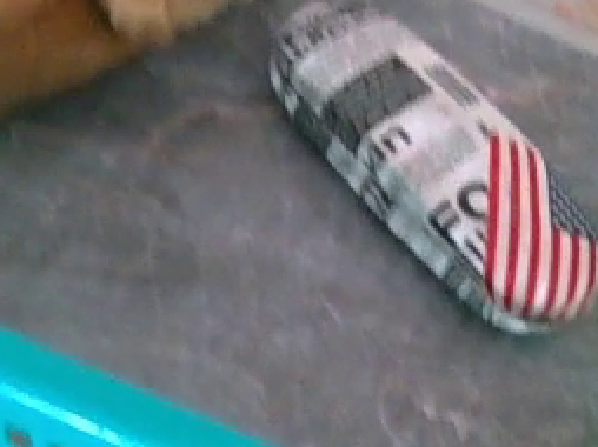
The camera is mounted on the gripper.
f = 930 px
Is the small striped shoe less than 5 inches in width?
Yes
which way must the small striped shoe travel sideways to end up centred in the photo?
Left
